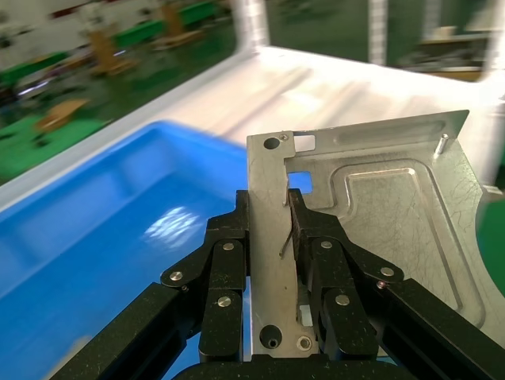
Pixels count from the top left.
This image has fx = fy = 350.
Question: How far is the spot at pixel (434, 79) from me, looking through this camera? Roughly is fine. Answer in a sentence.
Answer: It's 0.6 m away.

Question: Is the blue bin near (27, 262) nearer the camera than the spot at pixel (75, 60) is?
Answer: Yes

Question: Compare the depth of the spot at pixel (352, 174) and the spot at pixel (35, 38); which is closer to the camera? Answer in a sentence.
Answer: The spot at pixel (352, 174) is the nearer one.

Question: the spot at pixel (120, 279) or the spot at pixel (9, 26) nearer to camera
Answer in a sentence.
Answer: Pretty sure it's the spot at pixel (120, 279).

